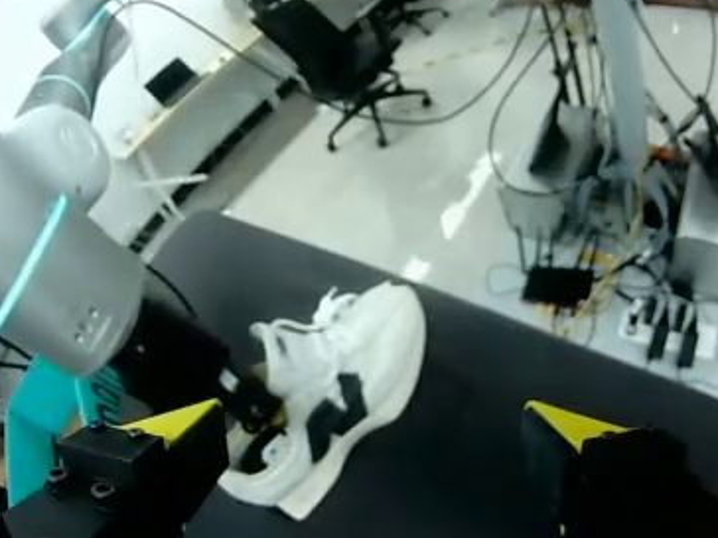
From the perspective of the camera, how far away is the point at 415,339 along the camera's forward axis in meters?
0.424

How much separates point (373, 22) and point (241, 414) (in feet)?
6.748

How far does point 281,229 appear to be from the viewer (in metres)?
2.183

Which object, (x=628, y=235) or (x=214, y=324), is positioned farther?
(x=628, y=235)

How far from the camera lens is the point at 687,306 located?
2.664ft

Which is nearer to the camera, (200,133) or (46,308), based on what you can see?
(46,308)

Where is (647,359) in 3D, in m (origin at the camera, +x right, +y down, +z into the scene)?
(0.702, 0.232, 0.826)

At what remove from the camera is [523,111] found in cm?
183.2

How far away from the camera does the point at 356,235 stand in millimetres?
1847

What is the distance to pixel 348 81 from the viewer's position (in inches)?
78.93

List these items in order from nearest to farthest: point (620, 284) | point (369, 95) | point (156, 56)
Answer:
point (620, 284) < point (369, 95) < point (156, 56)

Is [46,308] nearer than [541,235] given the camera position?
Yes

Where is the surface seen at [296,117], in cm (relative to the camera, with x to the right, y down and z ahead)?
(-49.4, -118.3, 309.0)

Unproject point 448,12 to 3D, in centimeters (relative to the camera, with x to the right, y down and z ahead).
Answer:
(77.7, -226.0, 311.9)

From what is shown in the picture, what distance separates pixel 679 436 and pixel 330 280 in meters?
0.478

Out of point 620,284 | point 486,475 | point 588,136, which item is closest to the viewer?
point 486,475

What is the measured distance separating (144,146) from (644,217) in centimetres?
323.8

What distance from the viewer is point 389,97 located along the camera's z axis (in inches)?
90.87

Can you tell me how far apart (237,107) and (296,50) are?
1630mm

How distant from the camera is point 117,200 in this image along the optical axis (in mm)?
2784

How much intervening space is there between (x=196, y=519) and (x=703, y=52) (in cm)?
289.2

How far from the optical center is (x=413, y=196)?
72.02 inches

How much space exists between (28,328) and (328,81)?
2107 millimetres
